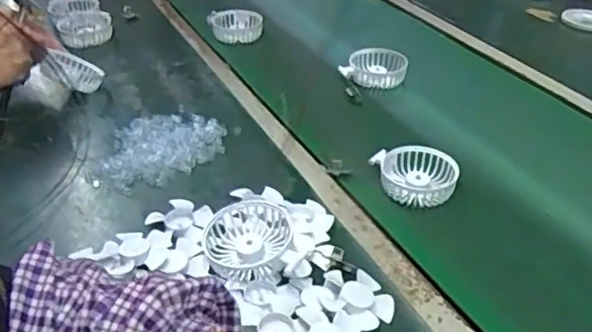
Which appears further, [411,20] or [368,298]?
[411,20]

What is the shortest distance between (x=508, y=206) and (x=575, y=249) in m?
0.09

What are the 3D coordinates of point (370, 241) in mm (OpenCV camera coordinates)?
(81, 81, 659)

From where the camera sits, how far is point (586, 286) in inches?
24.26

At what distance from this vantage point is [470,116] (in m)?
0.92

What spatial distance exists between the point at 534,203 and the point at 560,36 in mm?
605

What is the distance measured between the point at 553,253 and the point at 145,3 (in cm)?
96.1

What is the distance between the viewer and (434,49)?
1.15 meters

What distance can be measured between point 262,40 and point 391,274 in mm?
669

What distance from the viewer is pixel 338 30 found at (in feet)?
3.94

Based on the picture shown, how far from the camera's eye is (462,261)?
64.3 centimetres

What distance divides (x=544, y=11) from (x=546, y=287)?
81.8 centimetres

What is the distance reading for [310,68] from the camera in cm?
107.5

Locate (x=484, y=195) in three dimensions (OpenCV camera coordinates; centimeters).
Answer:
(22.4, 3.5, 73.2)

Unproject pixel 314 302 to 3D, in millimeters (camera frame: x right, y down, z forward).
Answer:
(17, 125, 562)

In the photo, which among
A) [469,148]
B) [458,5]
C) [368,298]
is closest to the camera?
[368,298]

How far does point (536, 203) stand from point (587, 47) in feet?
1.86

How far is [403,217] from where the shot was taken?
0.71 meters

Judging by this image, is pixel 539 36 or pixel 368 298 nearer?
pixel 368 298

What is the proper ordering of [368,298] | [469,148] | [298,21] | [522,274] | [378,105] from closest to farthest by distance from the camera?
[368,298], [522,274], [469,148], [378,105], [298,21]

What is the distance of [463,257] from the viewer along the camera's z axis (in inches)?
25.49

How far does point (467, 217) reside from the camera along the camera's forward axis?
0.70 metres

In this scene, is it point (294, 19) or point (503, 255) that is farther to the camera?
point (294, 19)
